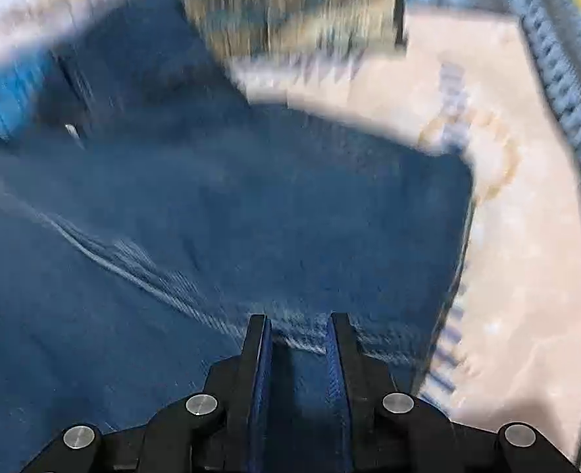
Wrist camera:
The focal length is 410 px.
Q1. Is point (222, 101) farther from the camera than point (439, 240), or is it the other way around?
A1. Point (222, 101).

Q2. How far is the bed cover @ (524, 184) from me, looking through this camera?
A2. 16.7 centimeters.

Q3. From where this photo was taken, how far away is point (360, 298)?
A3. 14.8 centimeters.

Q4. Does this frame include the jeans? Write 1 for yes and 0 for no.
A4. 1

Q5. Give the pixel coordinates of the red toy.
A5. I can't see the red toy here.

